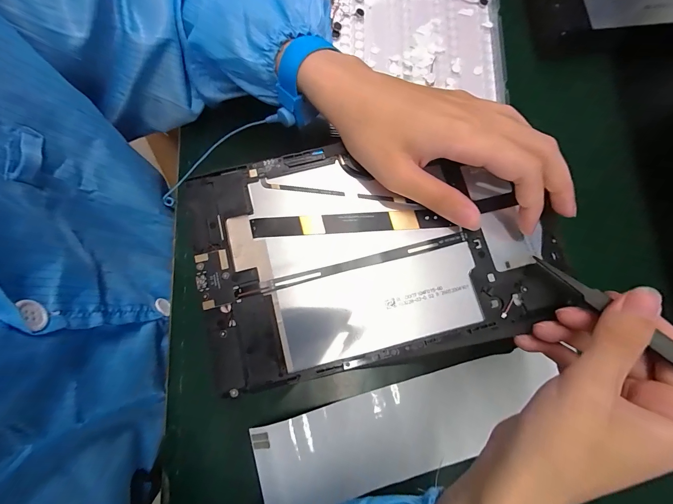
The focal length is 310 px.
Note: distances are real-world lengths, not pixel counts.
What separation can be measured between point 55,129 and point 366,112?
0.227 m

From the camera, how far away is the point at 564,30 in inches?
13.60

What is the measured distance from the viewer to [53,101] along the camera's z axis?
214 mm

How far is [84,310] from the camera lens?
8.67 inches

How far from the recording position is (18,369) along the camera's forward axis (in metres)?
0.170

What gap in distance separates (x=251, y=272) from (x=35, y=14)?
22.7 centimetres

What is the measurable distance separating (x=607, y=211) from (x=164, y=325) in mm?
661

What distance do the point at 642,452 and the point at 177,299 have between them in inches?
13.57

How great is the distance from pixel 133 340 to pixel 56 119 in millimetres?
180

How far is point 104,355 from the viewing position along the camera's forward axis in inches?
9.39

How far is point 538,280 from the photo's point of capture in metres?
0.204

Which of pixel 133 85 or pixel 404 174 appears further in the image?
pixel 133 85

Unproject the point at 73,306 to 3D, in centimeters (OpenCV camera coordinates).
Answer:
(-18.4, 3.8, 21.3)

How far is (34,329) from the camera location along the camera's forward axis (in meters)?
0.183

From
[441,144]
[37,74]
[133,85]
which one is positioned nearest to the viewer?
[441,144]

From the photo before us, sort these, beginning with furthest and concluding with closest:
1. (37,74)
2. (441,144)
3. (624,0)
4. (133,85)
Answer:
1. (624,0)
2. (133,85)
3. (37,74)
4. (441,144)

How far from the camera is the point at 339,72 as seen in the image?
203mm

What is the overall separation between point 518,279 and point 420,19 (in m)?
0.303

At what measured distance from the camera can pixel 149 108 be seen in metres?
0.305

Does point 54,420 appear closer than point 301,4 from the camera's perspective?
Yes

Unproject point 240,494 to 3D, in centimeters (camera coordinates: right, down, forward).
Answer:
(-8.7, 21.8, 27.5)

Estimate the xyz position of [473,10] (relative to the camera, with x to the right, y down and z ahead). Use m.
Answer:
(0.151, -0.267, 0.337)

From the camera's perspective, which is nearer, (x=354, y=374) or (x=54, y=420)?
(x=54, y=420)
